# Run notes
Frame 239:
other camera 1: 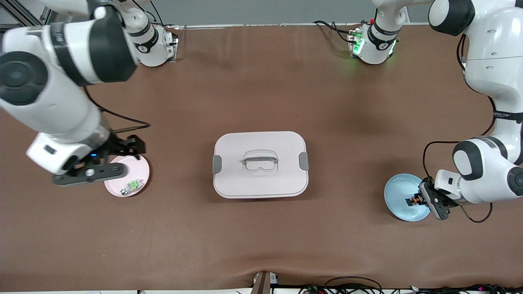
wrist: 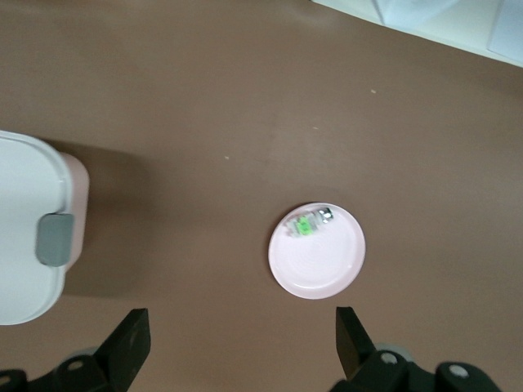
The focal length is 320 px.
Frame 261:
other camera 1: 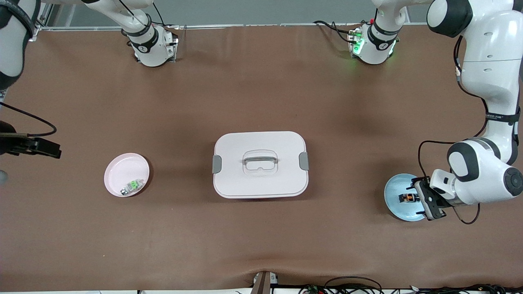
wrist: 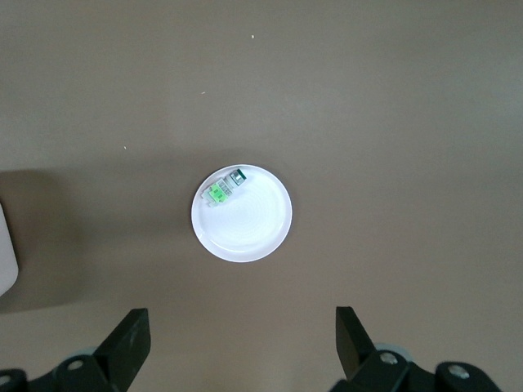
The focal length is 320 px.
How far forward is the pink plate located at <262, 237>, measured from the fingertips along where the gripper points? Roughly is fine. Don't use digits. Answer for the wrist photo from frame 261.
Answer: Four hundred thirty-seven millimetres.
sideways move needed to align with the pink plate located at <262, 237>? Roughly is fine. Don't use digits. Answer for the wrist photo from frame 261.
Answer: Right by twelve millimetres.
